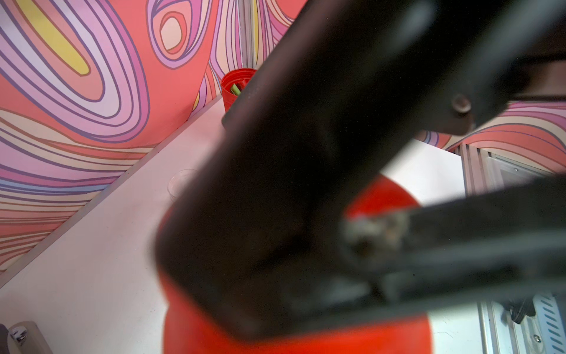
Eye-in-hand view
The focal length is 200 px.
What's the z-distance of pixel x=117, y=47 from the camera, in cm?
36.6
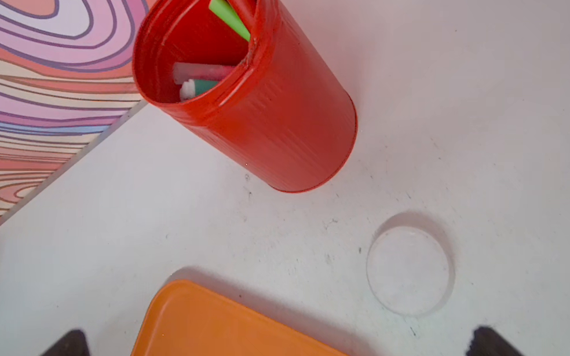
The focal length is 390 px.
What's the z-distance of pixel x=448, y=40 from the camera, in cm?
31.7
